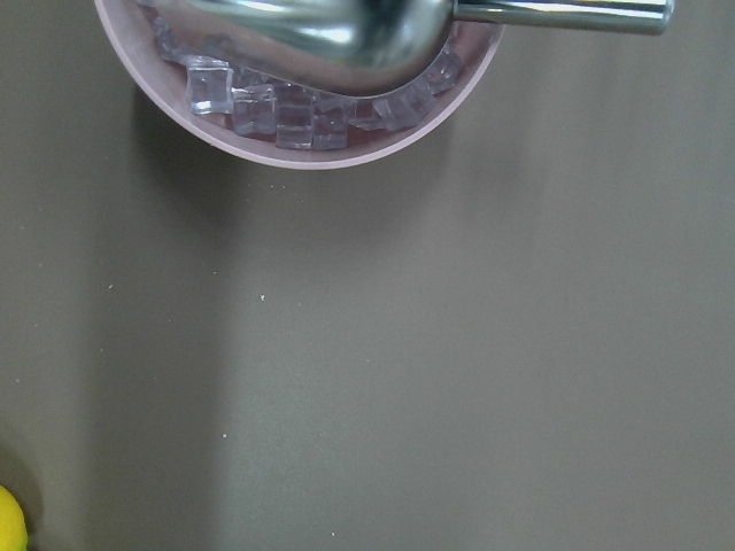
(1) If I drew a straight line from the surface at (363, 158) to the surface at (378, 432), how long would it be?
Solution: roughly 201mm
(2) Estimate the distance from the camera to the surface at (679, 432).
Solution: roughly 389mm
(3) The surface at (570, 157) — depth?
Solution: roughly 362mm
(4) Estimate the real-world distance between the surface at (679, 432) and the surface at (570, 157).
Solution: roughly 218mm
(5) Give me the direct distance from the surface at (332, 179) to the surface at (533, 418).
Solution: roughly 220mm
